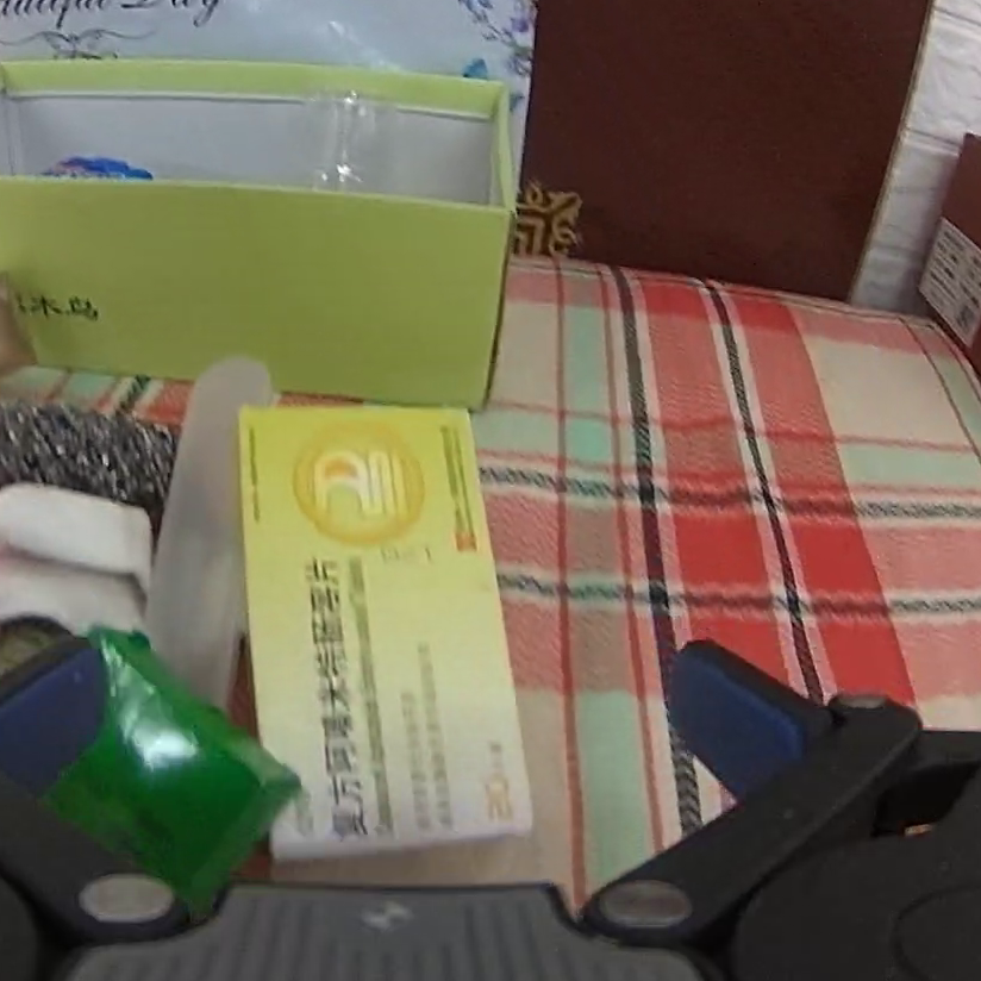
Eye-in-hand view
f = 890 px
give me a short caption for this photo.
an open gripper over a plaid cloth with boxes and assorted small items on it.
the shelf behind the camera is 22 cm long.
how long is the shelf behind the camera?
22 cm
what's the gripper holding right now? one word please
nothing
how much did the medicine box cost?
can't tell from the photo
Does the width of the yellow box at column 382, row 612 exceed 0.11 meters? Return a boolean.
False
